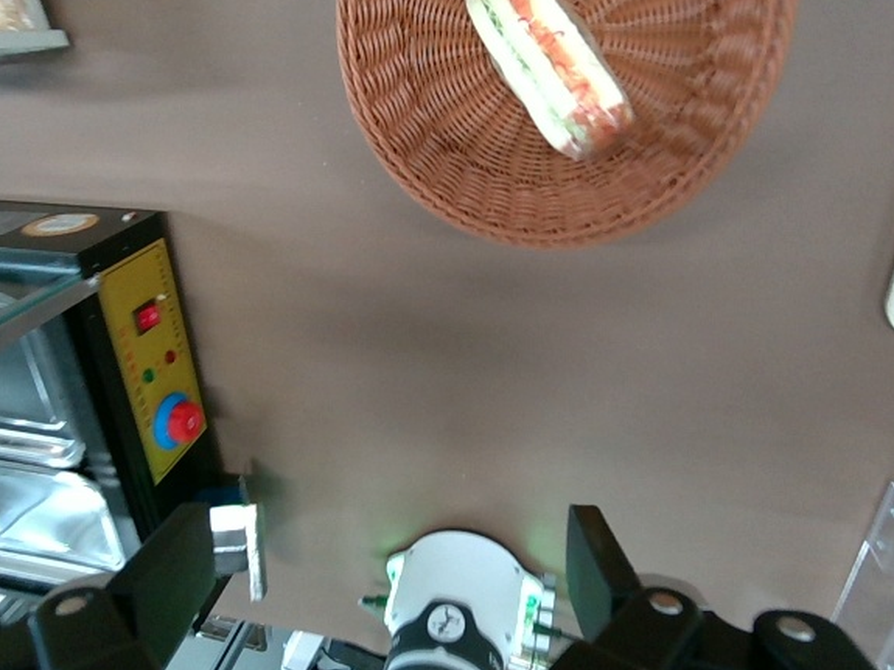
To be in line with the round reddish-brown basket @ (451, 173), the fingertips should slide 0.024 m to the right.
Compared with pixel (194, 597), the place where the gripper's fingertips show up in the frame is higher.
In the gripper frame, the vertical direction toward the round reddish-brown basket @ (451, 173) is up.
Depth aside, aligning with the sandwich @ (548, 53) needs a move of 0.079 m to the right and 0.178 m up.
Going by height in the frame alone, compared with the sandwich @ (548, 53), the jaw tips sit lower.
